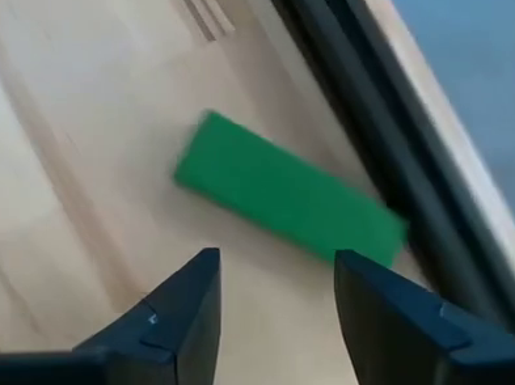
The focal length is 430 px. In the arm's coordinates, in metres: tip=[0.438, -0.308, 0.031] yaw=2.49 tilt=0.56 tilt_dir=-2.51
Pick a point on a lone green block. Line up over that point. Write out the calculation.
Lone green block: at (288, 203)
Where the gripper would land: (262, 266)
Error right in the picture ≈ 0.005 m
Error up in the picture ≈ 0.019 m
Picture right, in the arm's axes = (cos(yaw), sin(yaw)) = (cos(2.49), sin(2.49)) = (-0.795, 0.606)
Picture up, in the arm's axes = (-sin(yaw), cos(yaw)) = (-0.606, -0.795)
Move = error right × picture right + error up × picture up = 0.005 × (-0.795, 0.606) + 0.019 × (-0.606, -0.795) = (-0.015, -0.012) m
Target = tip + move = (0.438, -0.308) + (-0.015, -0.012) = (0.423, -0.320) m
Distance to move = √((-0.015)² + (-0.012)²) = 0.019 m
Already lined up (within 0.02 m)? 0.019 < 0.02, so yes
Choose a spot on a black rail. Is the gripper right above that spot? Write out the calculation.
Black rail: at (384, 153)
Where the gripper would land: (262, 266)
Error right in the picture ≈ 0.041 m
Error up in the picture ≈ 0.037 m
Picture right, in the arm's axes = (cos(yaw), sin(yaw)) = (cos(2.49), sin(2.49)) = (-0.795, 0.606)
Picture up, in the arm's axes = (-sin(yaw), cos(yaw)) = (-0.606, -0.795)
Move = error right × picture right + error up × picture up = 0.041 × (-0.795, 0.606) + 0.037 × (-0.606, -0.795) = (-0.055, -0.005) m
Target = tip + move = (0.438, -0.308) + (-0.055, -0.005) = (0.383, -0.313) m
Distance to move = √((-0.055)² + (-0.005)²) = 0.055 m
Lined up (within 0.02 m)? 0.055 ≥ 0.02, so no
